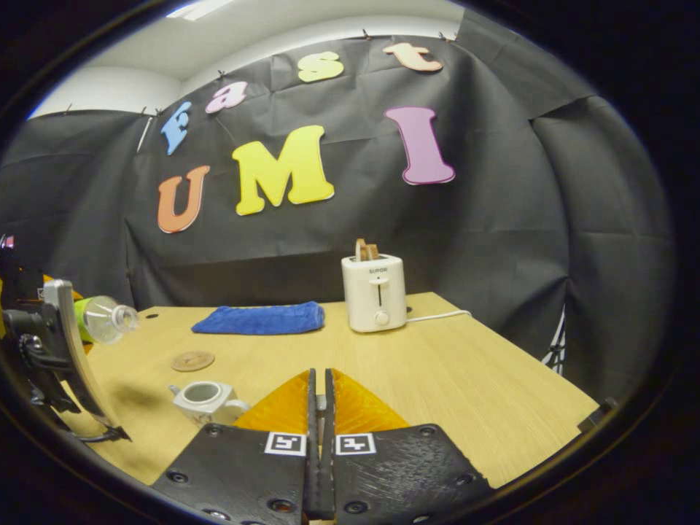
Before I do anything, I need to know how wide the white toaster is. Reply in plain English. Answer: Edge to edge, the white toaster spans 125 mm.
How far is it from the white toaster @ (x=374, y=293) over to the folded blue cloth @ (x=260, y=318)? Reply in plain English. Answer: Taking depth into account, the white toaster and the folded blue cloth are 305 mm apart.
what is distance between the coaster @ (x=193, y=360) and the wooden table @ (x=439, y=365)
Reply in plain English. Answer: The coaster and the wooden table are 429 mm apart.
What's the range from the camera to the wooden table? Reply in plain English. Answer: By my estimate, the wooden table is 289 mm from the camera.
